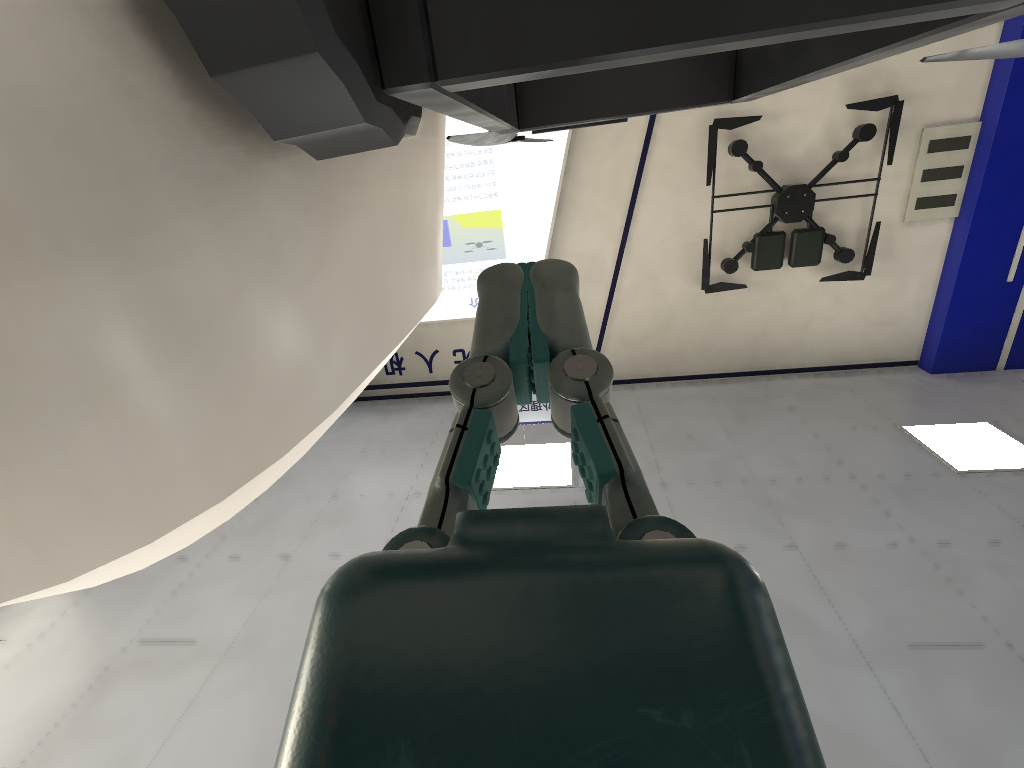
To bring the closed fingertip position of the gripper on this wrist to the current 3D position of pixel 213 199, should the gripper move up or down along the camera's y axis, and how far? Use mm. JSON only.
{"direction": "up", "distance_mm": 24}

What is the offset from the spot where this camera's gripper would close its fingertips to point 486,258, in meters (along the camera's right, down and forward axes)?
(-0.227, -1.076, 4.087)

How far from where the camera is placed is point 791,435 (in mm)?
3568

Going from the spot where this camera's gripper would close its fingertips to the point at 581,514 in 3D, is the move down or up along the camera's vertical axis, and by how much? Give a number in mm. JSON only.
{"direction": "down", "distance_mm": 35}

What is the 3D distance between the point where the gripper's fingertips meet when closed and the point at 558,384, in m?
0.032

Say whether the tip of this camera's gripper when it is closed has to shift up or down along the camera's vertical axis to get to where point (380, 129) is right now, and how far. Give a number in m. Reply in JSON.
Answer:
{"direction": "up", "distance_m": 0.042}

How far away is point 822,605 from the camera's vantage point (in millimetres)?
2271

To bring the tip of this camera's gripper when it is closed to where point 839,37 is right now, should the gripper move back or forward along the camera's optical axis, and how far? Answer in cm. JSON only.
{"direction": "forward", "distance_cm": 3.7}

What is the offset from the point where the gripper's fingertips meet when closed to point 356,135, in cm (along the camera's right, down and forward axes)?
(-4.1, -4.1, -0.5)

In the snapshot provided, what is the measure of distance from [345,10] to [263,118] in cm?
2.7

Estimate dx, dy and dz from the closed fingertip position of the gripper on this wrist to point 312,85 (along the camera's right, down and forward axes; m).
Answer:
(-0.044, -0.041, -0.024)

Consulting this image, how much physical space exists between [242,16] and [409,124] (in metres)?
0.048

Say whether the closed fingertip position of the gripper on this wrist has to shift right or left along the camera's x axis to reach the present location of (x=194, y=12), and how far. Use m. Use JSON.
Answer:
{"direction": "left", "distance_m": 0.059}

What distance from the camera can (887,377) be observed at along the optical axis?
420.3cm

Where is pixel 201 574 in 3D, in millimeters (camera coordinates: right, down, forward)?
(-1890, 1160, 2939)

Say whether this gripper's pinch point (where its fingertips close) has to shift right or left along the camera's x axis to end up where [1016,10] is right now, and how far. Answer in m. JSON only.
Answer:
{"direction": "right", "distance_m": 0.100}

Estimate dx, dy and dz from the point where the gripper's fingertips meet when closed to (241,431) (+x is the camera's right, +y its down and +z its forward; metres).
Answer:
(-0.077, 0.030, 0.012)

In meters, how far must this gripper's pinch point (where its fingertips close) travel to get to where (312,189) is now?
0.080

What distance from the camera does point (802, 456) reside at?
332.4 cm

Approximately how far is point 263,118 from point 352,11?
28 millimetres
